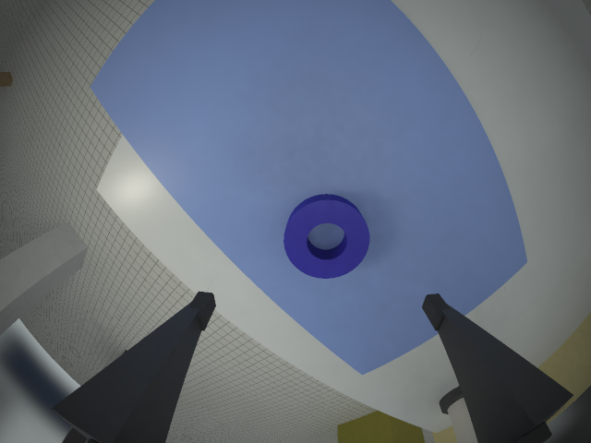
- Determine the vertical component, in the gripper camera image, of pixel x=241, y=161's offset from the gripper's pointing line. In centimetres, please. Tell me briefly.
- Should be 4.5 cm up.
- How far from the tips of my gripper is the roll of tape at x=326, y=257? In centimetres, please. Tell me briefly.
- 10.5 cm.
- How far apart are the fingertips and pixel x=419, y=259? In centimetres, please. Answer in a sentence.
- That's about 15.9 cm.
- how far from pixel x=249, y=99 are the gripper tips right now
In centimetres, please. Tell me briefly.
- Looks like 16.0 cm.
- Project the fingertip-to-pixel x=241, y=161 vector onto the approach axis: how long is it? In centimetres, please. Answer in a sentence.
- It's 11.8 cm.
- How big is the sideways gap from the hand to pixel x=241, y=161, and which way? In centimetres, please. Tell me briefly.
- 5.9 cm left, approximately.
